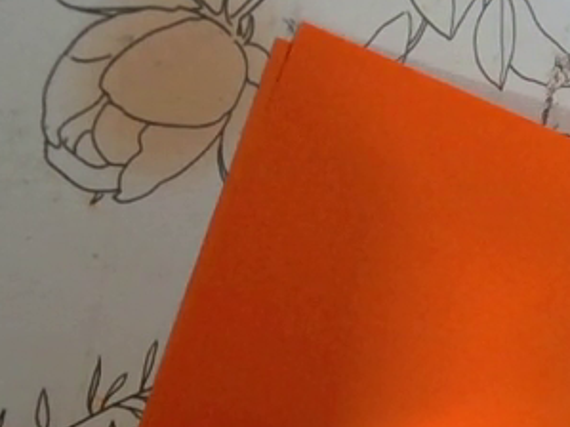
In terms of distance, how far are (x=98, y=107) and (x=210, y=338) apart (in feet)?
0.09

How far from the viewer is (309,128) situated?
0.07 metres

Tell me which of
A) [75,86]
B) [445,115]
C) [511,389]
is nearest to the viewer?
[75,86]

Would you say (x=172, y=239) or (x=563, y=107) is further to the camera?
(x=563, y=107)

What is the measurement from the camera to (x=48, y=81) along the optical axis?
0.06 meters

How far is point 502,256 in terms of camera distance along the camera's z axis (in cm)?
9.5

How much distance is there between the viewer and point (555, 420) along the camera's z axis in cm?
11.8

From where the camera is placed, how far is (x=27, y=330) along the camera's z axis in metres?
0.07

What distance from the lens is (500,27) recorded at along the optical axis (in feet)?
0.27

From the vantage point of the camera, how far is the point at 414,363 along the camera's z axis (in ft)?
0.31

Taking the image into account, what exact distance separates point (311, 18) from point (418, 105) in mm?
17

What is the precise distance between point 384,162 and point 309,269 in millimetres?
14

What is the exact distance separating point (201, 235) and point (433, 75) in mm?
31

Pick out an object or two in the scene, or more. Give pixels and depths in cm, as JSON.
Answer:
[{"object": "sheet", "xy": [445, 269], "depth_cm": 9.1}]

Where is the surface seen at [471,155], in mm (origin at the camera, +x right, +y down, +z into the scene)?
(21, -7, 86)

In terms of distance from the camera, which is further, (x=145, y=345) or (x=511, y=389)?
(x=511, y=389)

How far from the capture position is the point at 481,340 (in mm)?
99

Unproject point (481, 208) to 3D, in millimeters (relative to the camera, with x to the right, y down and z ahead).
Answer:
(23, -1, 90)
